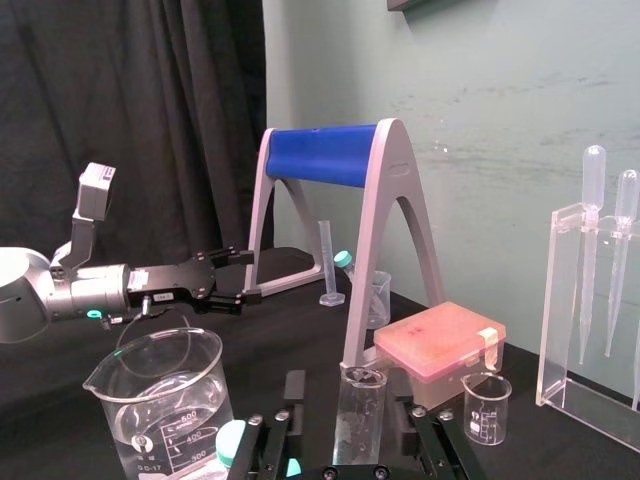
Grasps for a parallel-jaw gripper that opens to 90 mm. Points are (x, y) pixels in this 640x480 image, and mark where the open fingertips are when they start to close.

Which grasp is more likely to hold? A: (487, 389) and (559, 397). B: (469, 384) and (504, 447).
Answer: B

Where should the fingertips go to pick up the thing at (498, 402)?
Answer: [[449, 406], [523, 419]]

